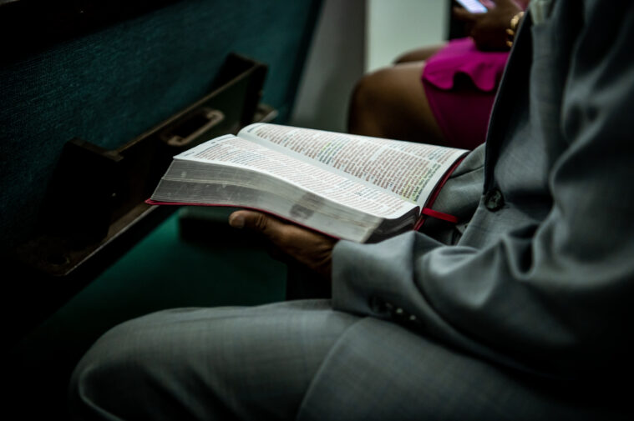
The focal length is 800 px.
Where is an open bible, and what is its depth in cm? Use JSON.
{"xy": [315, 178], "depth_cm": 75.6}
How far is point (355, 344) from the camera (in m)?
0.656
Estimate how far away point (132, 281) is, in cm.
125.1
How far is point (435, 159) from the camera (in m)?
0.840
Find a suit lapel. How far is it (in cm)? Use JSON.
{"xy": [508, 96], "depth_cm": 72.4}
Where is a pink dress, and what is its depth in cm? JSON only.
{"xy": [463, 90], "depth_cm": 114.0}
